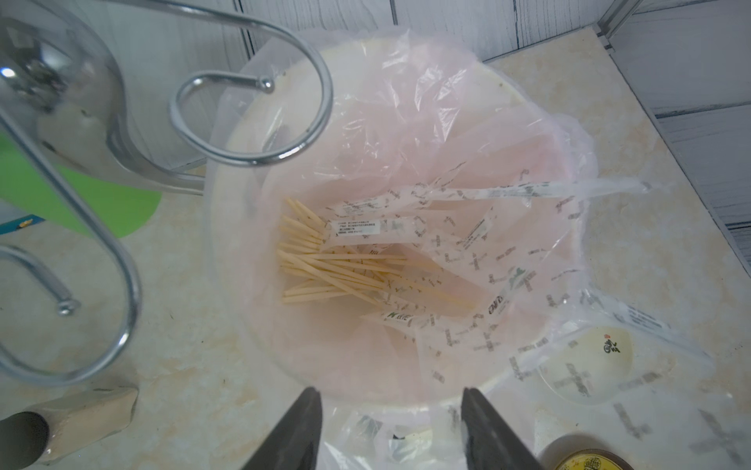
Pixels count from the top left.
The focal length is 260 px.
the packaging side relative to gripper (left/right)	Right
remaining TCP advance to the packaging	4.4 cm
